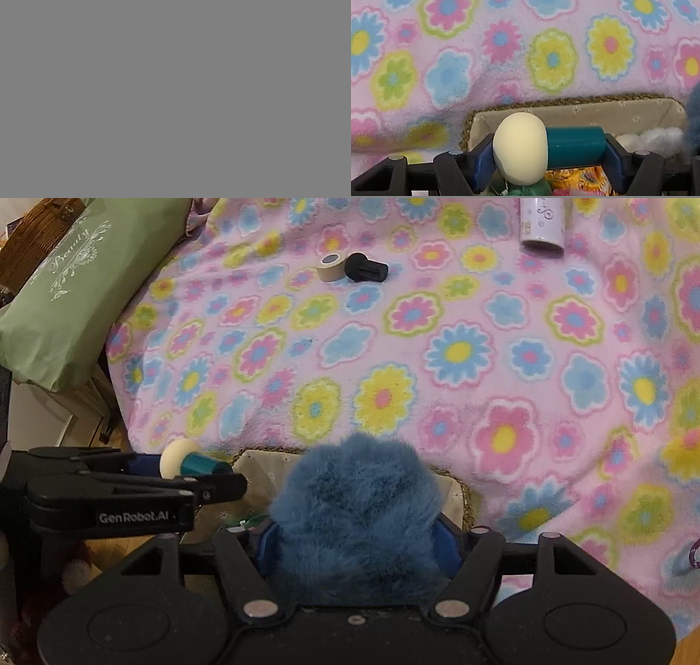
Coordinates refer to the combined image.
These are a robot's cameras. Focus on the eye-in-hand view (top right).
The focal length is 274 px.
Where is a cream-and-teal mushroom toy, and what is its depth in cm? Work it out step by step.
Location: (545, 147)
Endpoints: (492, 142), (599, 164)
Size in the image = √((599 - 492)² + (164 - 142)²) = 109 px
Physical size ≈ 5.4 cm
Depth = focal length · physical size / size in the image = 274 · 5.4 / 109 = 13.6 cm
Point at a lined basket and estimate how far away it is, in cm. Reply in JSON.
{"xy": [578, 110], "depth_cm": 26.4}
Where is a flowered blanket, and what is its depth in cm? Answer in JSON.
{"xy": [549, 3], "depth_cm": 29.5}
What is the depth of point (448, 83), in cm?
23.9
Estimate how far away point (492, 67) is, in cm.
24.7
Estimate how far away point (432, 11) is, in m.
0.267
